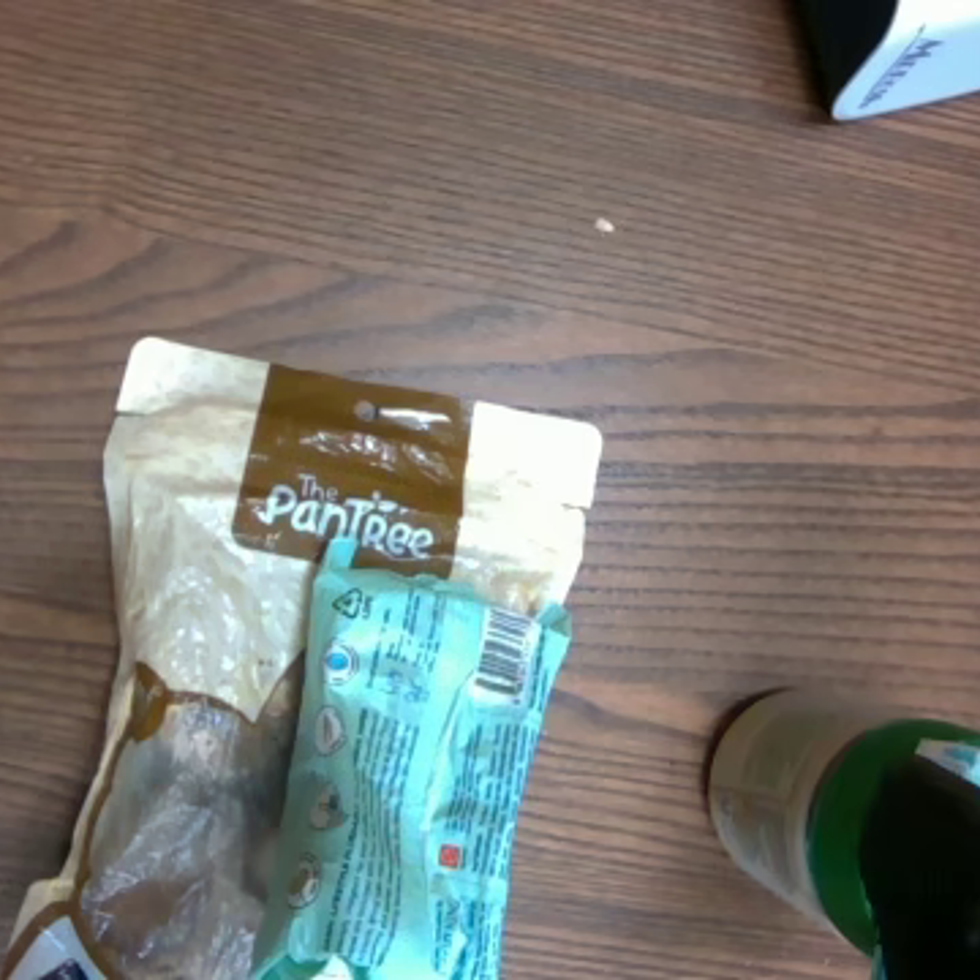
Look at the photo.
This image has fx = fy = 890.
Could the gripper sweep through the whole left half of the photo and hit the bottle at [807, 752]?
No.
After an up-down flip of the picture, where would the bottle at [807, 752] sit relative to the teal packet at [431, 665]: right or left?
Right.
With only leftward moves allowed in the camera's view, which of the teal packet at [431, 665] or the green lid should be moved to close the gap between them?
The green lid.
